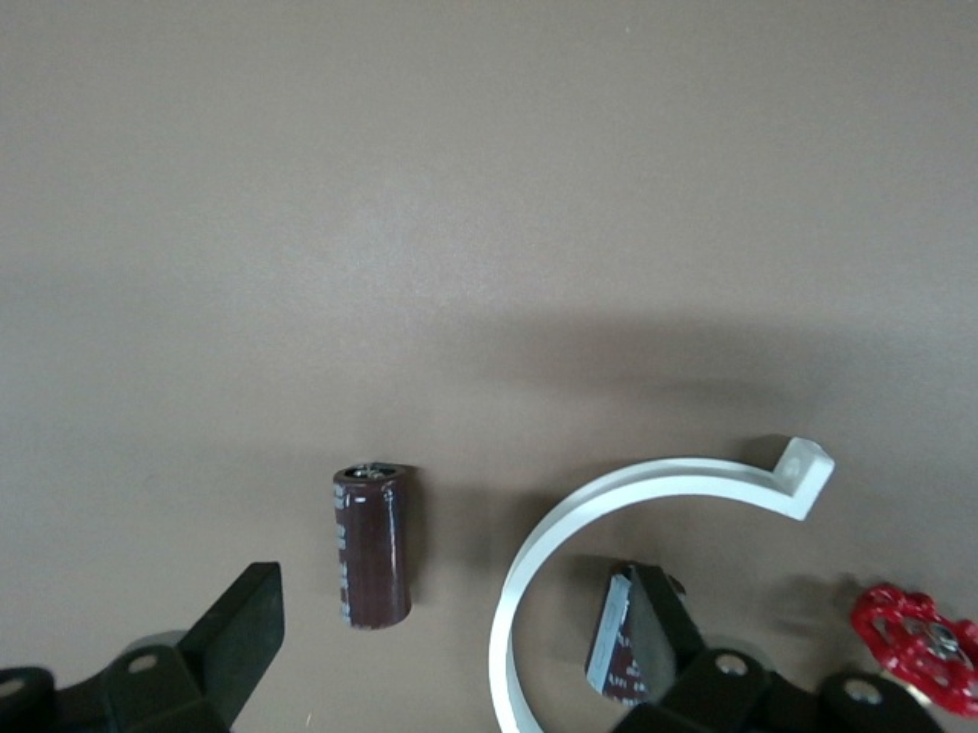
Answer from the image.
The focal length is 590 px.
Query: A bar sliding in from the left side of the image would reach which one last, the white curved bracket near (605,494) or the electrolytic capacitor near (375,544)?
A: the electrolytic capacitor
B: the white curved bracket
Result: B
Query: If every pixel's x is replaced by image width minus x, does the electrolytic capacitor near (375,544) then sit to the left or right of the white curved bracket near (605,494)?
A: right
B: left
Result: A
